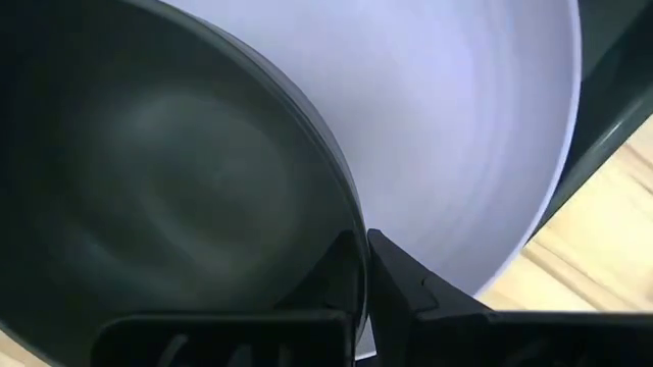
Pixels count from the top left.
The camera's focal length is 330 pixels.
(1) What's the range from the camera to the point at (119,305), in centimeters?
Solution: It's roughly 13.7 cm from the lens.
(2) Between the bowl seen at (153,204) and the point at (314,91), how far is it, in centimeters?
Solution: Close to 8.9 cm.
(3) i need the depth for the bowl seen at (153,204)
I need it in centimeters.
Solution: Roughly 14.2 cm from the viewpoint.
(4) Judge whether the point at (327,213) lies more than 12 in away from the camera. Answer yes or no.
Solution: no
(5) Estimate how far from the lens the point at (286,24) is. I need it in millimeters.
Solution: 151 mm or so.
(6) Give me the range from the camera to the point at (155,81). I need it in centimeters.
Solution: Looks like 12.2 cm.
